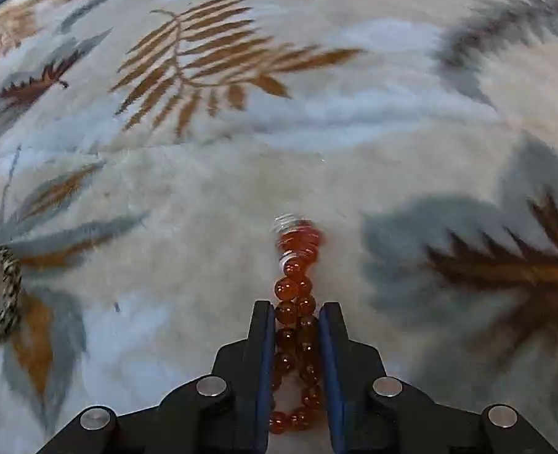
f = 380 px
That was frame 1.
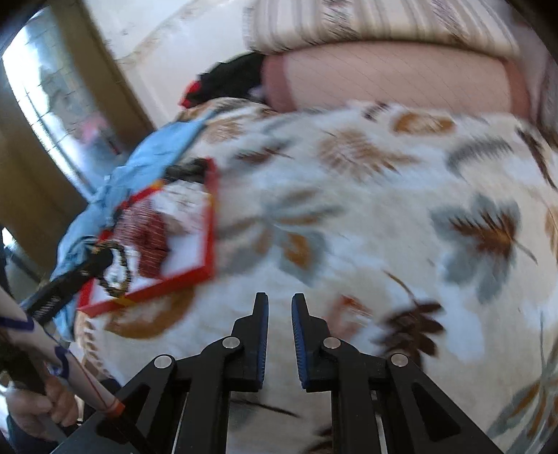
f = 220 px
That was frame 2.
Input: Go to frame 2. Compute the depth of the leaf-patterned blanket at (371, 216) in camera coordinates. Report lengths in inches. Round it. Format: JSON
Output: {"value_in": 9}
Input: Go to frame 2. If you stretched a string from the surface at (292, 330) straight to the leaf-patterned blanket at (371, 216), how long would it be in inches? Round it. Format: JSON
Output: {"value_in": 6}
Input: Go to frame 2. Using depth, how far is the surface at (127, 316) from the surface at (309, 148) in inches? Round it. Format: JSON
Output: {"value_in": 15}
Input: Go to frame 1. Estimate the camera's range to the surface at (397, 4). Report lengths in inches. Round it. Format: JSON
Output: {"value_in": 8}
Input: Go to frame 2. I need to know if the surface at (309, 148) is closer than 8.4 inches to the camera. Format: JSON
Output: {"value": false}
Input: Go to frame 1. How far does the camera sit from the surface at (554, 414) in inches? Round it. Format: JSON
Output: {"value_in": 4}
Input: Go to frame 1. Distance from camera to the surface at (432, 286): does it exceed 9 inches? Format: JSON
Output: {"value": false}
